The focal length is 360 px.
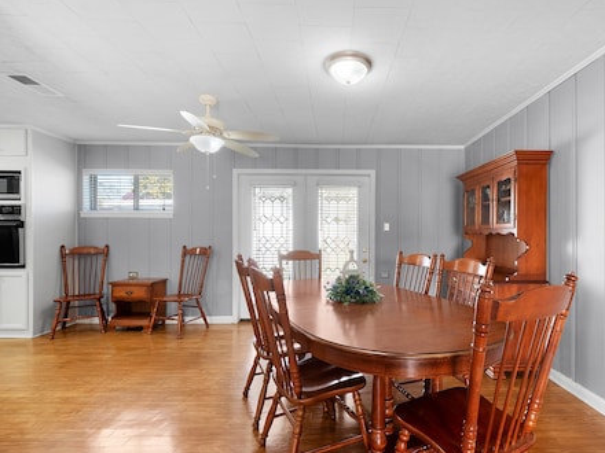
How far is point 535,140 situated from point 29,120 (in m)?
5.30

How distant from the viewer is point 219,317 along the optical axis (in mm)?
5022

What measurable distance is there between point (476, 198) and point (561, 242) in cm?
129

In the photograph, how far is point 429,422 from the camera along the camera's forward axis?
4.31ft

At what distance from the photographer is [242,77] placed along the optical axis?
9.85ft

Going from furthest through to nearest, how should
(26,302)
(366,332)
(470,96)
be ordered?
(26,302)
(470,96)
(366,332)

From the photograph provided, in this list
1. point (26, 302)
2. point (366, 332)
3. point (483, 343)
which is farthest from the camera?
point (26, 302)

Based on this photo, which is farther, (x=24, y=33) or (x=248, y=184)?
(x=248, y=184)

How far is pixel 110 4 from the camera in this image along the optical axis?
219 centimetres

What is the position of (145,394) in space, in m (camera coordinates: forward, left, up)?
(2.81, 1.17, -1.29)

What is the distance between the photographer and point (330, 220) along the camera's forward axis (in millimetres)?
4947

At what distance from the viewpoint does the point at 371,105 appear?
3.47m

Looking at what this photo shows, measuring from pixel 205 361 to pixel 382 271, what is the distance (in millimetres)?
2563

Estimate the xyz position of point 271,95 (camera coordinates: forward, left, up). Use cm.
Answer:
(333, 25, 117)

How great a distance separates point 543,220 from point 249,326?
11.9 ft

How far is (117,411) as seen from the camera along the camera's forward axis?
256 cm

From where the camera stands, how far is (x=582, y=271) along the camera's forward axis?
8.05 ft

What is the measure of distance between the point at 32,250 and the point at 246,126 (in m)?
2.91

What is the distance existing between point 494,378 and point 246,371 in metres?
2.13

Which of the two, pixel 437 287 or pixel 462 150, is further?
pixel 462 150

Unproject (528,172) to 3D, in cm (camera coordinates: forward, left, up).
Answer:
(286, -193, 46)

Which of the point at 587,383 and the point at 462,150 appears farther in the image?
the point at 462,150

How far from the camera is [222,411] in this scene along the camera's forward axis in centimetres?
248
